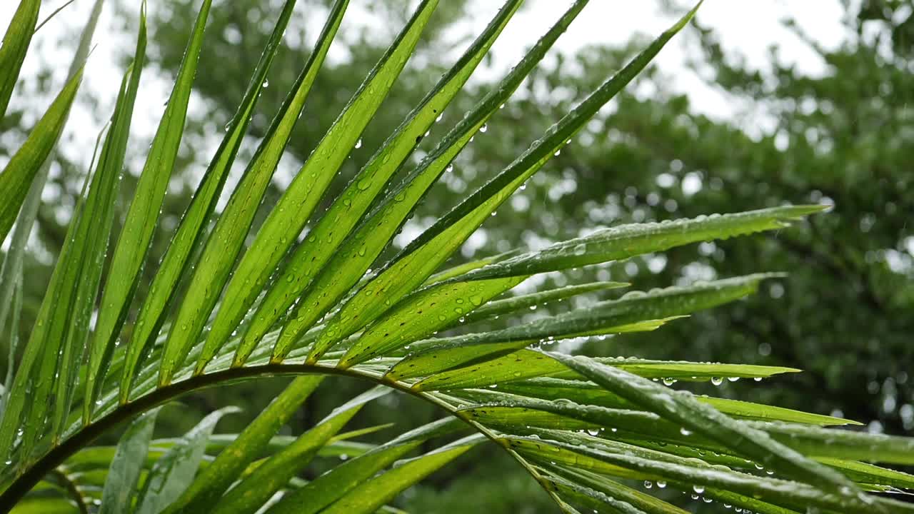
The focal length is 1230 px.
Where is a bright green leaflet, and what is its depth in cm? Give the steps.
Location: (97, 234)
Edges: (53, 435), (144, 7)
Size in pixels = √((144 - 53)² + (435 - 7)²) = 438 px
Actual size ≈ 38.0 cm
Depth = focal length · actual size / size in pixels = 1230 · 38.0 / 438 = 106.7 cm
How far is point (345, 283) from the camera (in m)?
1.03
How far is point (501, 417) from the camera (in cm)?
103.4
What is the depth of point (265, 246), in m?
1.06
